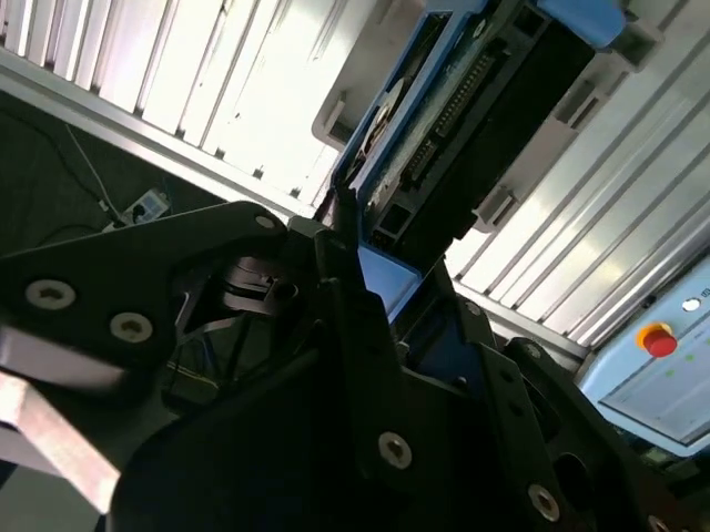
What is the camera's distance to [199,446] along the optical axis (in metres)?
0.061

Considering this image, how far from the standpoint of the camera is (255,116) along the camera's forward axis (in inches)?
15.84

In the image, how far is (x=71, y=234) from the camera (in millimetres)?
1375

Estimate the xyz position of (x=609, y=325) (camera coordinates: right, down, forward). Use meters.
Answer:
(0.303, 0.072, 0.515)

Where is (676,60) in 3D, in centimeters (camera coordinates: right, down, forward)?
(27.7, -17.5, 37.3)

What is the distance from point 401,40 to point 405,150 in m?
0.281

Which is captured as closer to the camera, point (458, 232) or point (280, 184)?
point (458, 232)

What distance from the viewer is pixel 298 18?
0.361m

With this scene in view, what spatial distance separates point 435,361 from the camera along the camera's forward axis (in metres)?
0.119

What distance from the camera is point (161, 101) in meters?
0.394

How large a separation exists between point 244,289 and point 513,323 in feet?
1.526

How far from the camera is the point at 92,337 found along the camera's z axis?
0.061 m

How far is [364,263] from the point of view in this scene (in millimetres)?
120

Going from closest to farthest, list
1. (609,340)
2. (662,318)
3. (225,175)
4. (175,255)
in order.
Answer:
(175,255)
(225,175)
(662,318)
(609,340)

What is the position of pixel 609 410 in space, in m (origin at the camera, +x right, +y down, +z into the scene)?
(0.317, 0.181, 0.538)

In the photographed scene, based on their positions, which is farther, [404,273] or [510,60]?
[404,273]

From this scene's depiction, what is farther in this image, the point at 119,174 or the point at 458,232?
the point at 119,174

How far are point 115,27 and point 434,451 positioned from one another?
0.427 m

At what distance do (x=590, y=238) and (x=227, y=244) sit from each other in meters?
0.458

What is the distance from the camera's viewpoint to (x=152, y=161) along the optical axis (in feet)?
1.376

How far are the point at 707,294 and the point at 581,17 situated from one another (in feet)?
1.599

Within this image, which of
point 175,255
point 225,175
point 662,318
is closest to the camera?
point 175,255

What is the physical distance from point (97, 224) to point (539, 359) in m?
1.509
